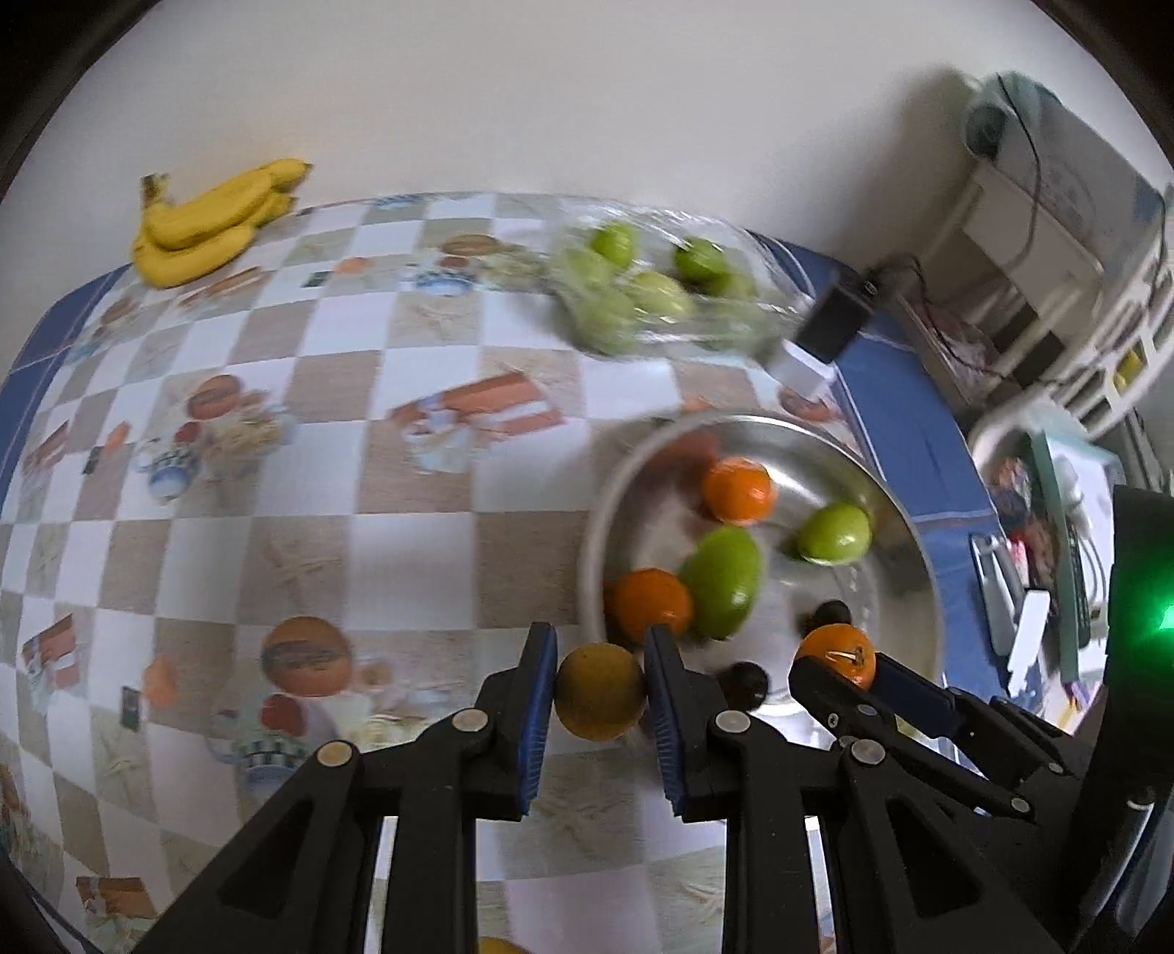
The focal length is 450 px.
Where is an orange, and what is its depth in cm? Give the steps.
Position in the image: (739, 492)
Edges: (722, 459), (754, 522)
Size in pixels = √((754 - 722)² + (522 - 459)²) = 71 px
Actual size ≈ 3.8 cm
Distance from the camera = focal length · actual size / size in pixels = 450 · 3.8 / 71 = 24.1 cm
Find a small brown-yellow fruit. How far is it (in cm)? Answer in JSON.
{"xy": [601, 677], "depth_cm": 10.5}
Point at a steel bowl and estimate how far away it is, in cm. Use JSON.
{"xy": [650, 518], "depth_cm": 24.0}
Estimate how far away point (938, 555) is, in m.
0.285
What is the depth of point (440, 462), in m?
0.235
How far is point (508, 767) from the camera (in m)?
0.068
